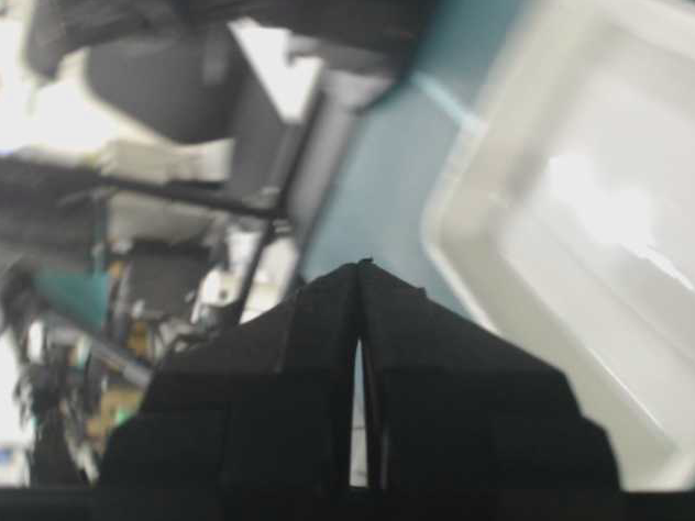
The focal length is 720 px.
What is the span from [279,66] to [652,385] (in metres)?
1.012

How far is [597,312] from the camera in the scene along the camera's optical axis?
417 millimetres

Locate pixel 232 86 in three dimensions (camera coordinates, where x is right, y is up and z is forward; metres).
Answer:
(-0.361, 0.548, 2.253)

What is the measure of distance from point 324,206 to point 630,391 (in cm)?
50.1

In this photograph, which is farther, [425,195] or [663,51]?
[425,195]

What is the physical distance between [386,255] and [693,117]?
333 millimetres

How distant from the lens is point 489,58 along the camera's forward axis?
0.577 m

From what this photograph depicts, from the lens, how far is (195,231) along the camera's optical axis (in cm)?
373.4

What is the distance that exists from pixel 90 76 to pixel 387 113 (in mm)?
1756

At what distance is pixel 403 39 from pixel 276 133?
4.131ft

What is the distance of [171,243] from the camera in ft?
11.546

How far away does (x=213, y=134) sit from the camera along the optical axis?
7.738 ft

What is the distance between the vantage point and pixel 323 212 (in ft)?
2.734

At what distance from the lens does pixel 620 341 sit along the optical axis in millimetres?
398

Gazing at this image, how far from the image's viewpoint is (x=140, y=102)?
2254 millimetres

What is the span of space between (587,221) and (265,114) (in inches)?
66.85

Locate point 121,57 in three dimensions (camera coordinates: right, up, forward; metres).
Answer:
(-0.688, 0.618, 2.178)

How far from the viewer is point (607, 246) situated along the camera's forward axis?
1.380 ft

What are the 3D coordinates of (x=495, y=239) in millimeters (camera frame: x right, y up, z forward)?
(107, 16, 518)

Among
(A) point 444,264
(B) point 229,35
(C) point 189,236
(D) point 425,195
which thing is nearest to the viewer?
(A) point 444,264

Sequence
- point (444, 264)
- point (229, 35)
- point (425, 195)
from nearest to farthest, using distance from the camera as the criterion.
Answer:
point (444, 264) < point (425, 195) < point (229, 35)

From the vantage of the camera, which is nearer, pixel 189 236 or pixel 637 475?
pixel 637 475

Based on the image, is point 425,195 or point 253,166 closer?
point 425,195
